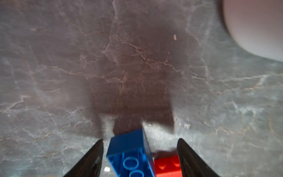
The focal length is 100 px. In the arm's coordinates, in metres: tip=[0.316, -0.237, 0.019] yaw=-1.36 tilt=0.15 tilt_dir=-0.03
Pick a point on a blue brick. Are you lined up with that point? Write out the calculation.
Blue brick: pixel (127, 147)
Where the gripper would land: (139, 145)
Offset right in the image ≈ -0.010 m
Offset up in the image ≈ 0.008 m (measured in the arm's xy plane; from this camera angle, the point appears below the landing spot)
Image right, in the arm's axes = (cos(yaw), sin(yaw)) = (cos(-1.36), sin(-1.36)) = (0.209, -0.978)
Image up, in the arm's axes = (-sin(yaw), cos(yaw)) = (0.978, 0.209)
Move = offset right × image right + offset up × image up = -0.010 × (0.209, -0.978) + 0.008 × (0.978, 0.209) = (0.006, 0.011) m
Goal = tip + move = (0.316, -0.237) + (0.006, 0.011) = (0.322, -0.226) m
Length of the move = √(0.006² + 0.011²) = 0.013 m
Lined up (within 0.02 m)? 0.013 < 0.02, so yes
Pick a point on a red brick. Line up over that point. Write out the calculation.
Red brick: pixel (167, 163)
Where the gripper would land: (139, 145)
Offset right in the image ≈ 0.031 m
Offset up in the image ≈ -0.029 m
Image right, in the arm's axes = (cos(yaw), sin(yaw)) = (cos(-1.36), sin(-1.36)) = (0.209, -0.978)
Image up, in the arm's axes = (-sin(yaw), cos(yaw)) = (0.978, 0.209)
Move = offset right × image right + offset up × image up = 0.031 × (0.209, -0.978) + (-0.029) × (0.978, 0.209) = (-0.022, -0.036) m
Goal = tip + move = (0.316, -0.237) + (-0.022, -0.036) = (0.294, -0.273) m
Length of the move = √((-0.022)² + (-0.036)²) = 0.042 m
Lined up to begin with (within 0.02 m)? 0.042 ≥ 0.02, so no
